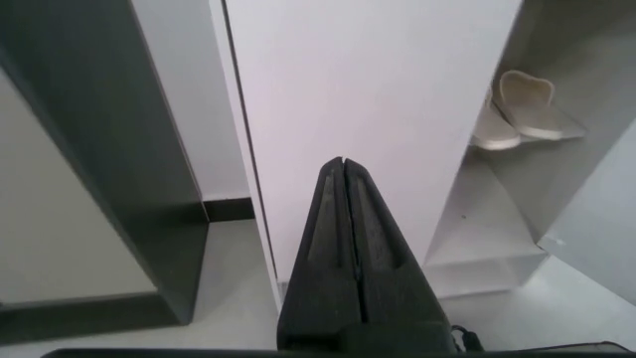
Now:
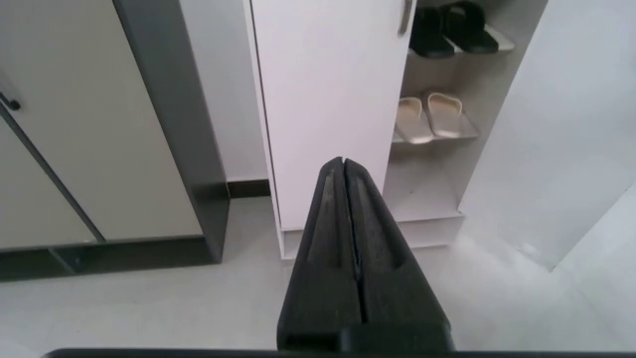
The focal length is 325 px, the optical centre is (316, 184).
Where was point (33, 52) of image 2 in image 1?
out of view
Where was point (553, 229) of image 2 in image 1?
out of view
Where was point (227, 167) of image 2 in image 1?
[201, 183]
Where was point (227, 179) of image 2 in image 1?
[202, 197]
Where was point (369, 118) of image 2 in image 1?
[434, 108]
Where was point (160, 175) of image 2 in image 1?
[69, 209]
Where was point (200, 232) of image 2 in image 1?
[149, 284]
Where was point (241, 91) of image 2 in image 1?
[216, 72]
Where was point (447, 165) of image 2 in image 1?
[513, 177]
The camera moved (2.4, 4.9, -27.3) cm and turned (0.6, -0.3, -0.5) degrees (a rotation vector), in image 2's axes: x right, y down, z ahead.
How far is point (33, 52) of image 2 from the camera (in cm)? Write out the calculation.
In image 1: out of view, so can't triangulate
Depth ≈ 47.8 cm
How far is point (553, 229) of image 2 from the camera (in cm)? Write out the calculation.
In image 1: out of view, so can't triangulate
Depth ≈ 66.2 cm
